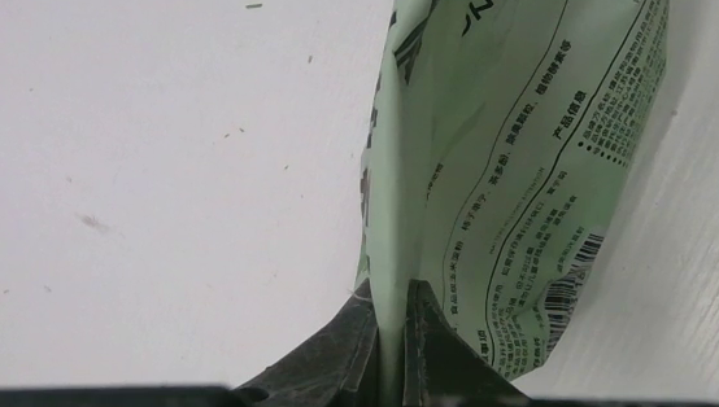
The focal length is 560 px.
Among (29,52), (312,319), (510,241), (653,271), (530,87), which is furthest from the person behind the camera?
(29,52)

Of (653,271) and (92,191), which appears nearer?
(653,271)

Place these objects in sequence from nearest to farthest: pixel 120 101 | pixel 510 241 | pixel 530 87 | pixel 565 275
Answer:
pixel 530 87 → pixel 510 241 → pixel 565 275 → pixel 120 101

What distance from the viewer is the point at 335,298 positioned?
340mm

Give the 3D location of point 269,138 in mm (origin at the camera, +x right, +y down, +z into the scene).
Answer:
(-54, -40, 353)

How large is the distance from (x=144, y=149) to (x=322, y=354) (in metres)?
0.344

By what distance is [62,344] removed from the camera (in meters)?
0.459

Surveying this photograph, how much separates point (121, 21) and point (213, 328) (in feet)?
0.710

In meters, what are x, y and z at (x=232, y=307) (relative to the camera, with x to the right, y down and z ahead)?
(-0.082, 0.069, 0.377)

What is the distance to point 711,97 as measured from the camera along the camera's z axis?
239 mm

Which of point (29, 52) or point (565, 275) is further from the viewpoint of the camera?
point (29, 52)

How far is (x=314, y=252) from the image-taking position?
34.4cm

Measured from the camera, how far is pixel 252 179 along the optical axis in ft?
1.185

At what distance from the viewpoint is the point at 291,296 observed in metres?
0.355

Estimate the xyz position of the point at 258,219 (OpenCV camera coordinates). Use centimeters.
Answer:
(-6.2, 1.1, 36.2)

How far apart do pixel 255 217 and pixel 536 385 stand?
19.7 centimetres

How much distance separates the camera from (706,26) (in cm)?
23.9

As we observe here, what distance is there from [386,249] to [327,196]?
0.718 feet

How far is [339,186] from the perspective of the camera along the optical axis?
0.333 metres

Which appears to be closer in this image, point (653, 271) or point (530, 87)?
point (530, 87)

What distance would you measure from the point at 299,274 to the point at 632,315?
0.193 metres

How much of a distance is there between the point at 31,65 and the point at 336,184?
10.66 inches

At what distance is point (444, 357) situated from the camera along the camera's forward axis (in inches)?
3.50
